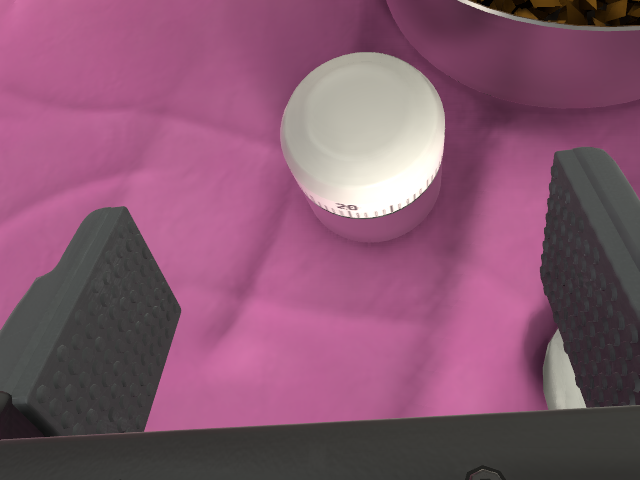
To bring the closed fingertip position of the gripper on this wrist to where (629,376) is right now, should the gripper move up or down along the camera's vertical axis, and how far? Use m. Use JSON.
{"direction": "down", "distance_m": 0.020}

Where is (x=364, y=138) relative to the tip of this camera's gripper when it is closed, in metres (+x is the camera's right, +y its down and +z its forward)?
(0.011, -0.036, 0.058)

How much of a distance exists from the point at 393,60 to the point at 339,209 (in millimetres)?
59

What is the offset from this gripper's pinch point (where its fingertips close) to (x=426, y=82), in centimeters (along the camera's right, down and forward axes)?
(3.4, -5.8, 6.5)

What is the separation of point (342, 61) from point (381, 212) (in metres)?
0.059

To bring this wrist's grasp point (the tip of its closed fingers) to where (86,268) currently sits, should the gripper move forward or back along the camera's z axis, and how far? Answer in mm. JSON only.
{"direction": "back", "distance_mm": 20}

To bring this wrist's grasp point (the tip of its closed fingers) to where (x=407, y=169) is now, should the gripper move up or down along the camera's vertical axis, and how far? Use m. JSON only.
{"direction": "up", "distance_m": 0.025}

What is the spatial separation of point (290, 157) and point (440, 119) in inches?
2.20

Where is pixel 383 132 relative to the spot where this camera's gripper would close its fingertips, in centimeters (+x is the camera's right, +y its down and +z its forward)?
(1.7, -3.8, 5.8)

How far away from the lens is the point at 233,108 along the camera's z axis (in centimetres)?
27.8

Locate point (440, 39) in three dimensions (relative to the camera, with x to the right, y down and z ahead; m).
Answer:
(0.050, -0.084, 0.226)

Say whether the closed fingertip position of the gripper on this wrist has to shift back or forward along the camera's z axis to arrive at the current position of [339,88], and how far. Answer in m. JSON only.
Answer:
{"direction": "forward", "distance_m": 0.066}

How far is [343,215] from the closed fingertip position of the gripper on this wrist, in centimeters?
7.9

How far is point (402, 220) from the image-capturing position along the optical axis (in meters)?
0.220

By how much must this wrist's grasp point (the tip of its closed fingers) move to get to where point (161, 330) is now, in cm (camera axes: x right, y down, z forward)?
(-4.5, 2.3, 0.6)

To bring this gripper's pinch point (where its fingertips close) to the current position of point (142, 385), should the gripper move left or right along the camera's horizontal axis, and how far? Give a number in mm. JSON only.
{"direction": "left", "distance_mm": 46}

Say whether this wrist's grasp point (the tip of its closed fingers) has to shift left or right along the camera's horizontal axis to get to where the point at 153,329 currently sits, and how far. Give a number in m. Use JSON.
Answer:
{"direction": "left", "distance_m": 0.046}

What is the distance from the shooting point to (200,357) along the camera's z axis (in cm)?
24.0

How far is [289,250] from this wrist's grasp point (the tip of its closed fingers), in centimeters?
11.5

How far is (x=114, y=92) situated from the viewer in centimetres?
29.4
